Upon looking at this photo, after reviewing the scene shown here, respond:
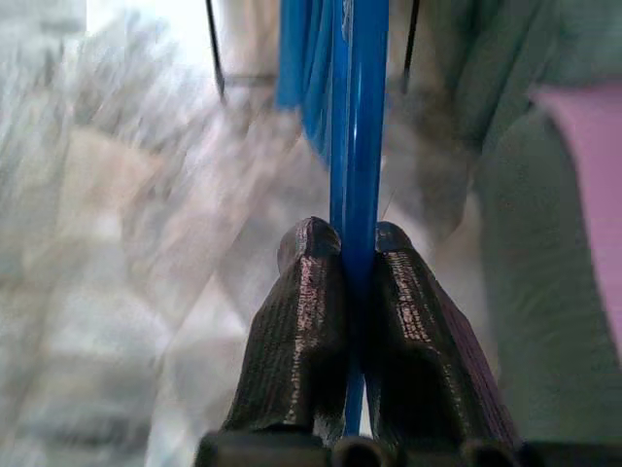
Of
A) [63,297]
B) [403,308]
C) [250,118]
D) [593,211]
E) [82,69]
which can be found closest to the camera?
[403,308]

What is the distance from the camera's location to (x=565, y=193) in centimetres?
45.6

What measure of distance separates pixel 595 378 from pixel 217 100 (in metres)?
1.044

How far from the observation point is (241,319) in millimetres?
805

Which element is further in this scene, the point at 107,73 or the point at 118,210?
the point at 107,73

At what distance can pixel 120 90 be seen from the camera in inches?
45.46

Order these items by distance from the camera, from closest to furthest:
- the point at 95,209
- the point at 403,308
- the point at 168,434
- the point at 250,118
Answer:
the point at 403,308 < the point at 168,434 < the point at 95,209 < the point at 250,118

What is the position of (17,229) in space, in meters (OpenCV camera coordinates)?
(-0.685, -0.009, 0.928)

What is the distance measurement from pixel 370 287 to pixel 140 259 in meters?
0.896

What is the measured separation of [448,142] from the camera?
3.289 ft

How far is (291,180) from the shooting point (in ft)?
3.170

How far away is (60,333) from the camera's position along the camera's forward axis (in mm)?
815

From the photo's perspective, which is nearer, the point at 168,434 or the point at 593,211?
the point at 593,211

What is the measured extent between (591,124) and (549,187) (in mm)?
81

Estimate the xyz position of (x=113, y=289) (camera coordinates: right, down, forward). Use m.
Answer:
(-0.422, 0.121, 0.849)

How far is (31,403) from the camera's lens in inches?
30.16

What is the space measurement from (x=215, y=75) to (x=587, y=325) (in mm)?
1104

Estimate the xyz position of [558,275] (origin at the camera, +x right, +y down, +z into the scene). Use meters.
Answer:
(0.294, 0.051, 0.468)

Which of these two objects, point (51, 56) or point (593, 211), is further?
point (51, 56)

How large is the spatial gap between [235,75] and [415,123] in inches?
21.32

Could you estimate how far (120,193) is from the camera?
3.174ft

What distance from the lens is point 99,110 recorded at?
1.115 m

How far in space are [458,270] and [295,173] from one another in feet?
1.435
